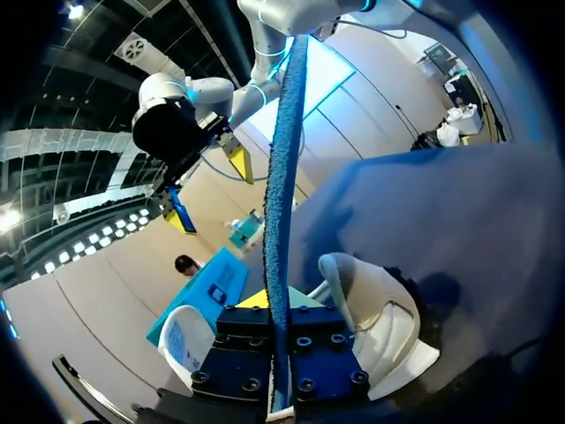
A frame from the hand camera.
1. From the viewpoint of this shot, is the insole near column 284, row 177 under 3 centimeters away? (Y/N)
N
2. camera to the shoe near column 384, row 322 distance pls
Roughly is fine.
7 centimeters
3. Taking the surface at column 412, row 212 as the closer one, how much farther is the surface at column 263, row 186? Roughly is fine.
203 centimeters
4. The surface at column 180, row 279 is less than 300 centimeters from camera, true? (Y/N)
Y
